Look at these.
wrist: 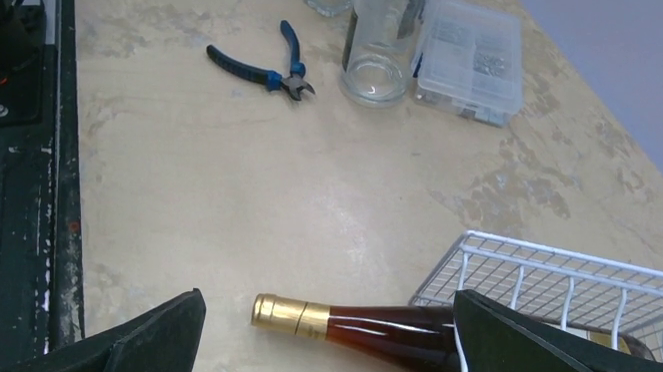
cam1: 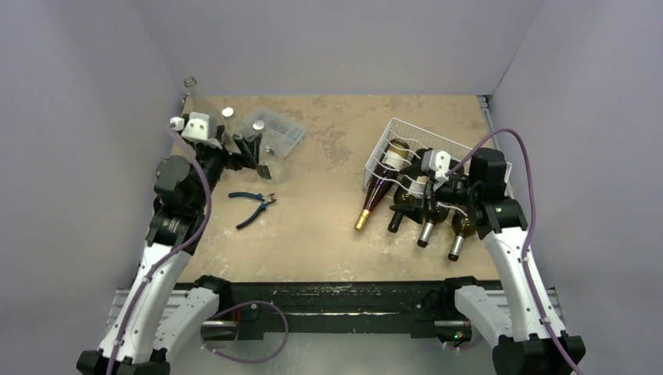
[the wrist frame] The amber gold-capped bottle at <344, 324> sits 22 centimetres from the gripper's fingertips.
